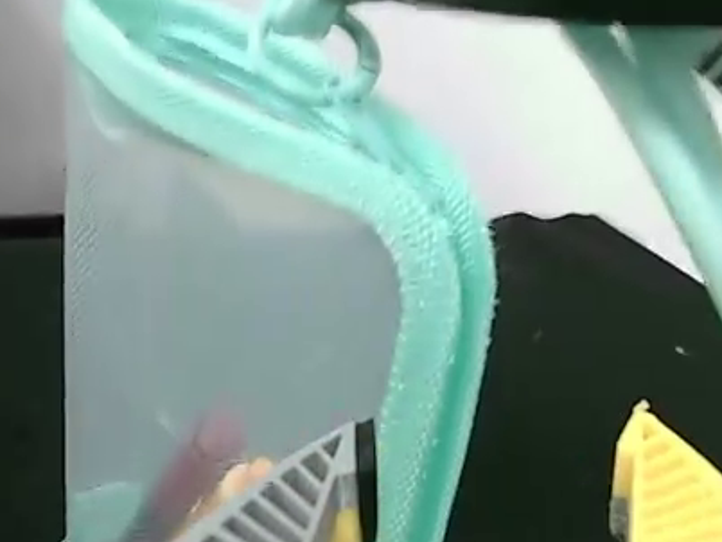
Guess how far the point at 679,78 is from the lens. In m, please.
Roughly 0.116 m.
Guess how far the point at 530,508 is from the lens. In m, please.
Roughly 0.389 m.
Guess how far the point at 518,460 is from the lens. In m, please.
Roughly 0.419 m.
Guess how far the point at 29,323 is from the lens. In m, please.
Roughly 0.416 m.
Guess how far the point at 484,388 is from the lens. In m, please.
Roughly 0.469 m.
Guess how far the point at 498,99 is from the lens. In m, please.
Roughly 0.860 m.
